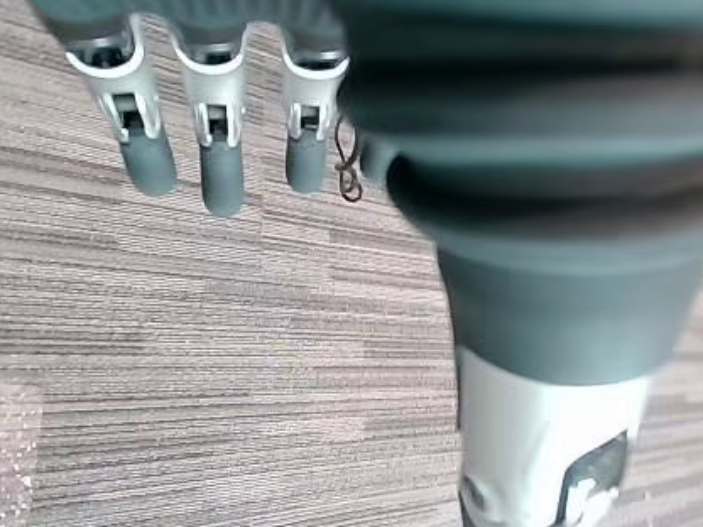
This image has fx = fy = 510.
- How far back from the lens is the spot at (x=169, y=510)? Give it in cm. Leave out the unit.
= 54.6
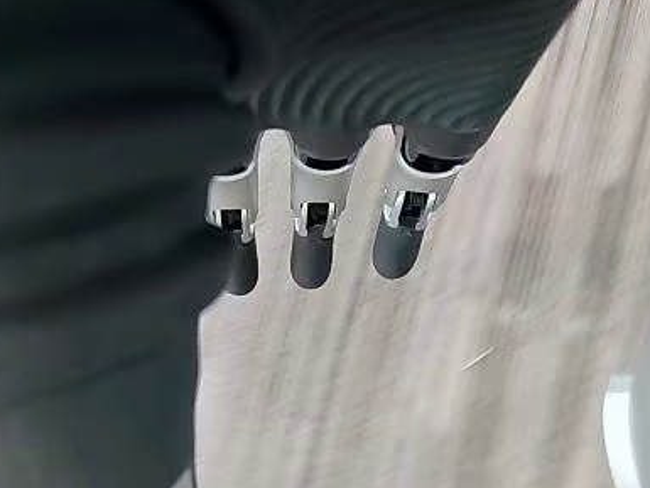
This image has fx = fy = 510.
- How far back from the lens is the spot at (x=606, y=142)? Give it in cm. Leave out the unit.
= 61.9
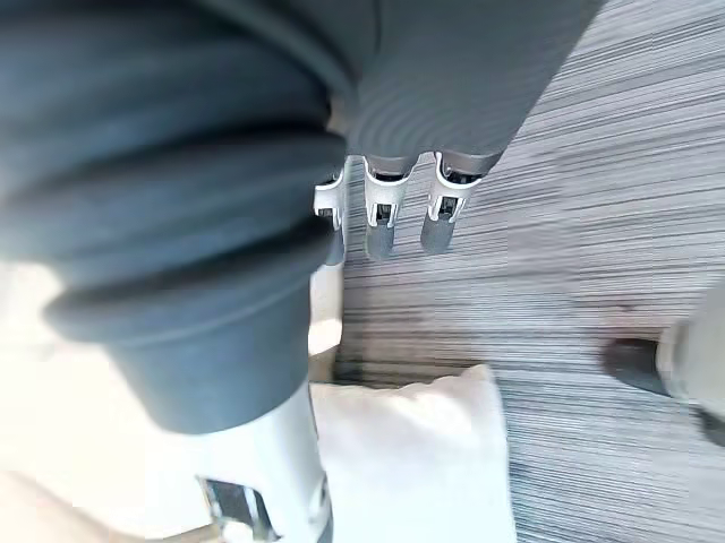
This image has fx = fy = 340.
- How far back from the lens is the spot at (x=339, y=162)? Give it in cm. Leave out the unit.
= 6.7
